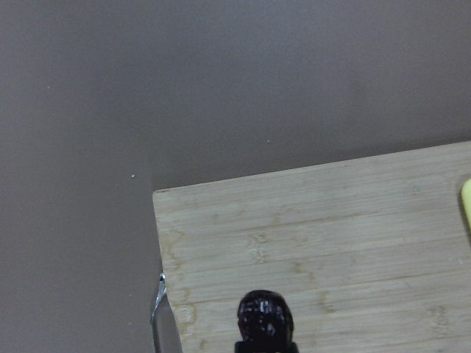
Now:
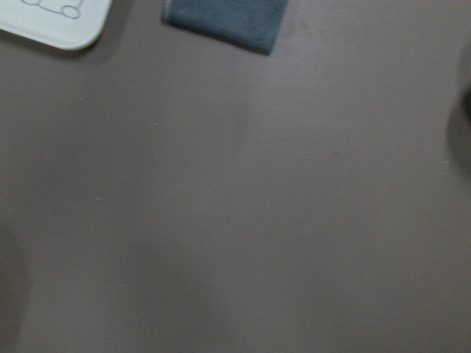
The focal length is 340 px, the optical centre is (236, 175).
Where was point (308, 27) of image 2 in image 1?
out of view
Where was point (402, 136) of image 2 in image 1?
out of view
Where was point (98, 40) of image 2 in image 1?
out of view
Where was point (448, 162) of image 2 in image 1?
out of view
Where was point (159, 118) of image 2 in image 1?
out of view
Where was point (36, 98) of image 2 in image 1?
out of view
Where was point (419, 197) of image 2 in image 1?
out of view
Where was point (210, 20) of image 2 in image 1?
out of view
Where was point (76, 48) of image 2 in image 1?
out of view
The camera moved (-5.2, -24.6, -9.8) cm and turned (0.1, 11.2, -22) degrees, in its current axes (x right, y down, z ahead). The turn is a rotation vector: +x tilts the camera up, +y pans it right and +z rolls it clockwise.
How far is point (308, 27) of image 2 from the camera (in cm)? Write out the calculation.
In image 1: out of view, so can't triangulate
Depth ≈ 37.7 cm
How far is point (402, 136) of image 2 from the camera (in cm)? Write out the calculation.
In image 1: out of view, so can't triangulate
Depth ≈ 38.8 cm
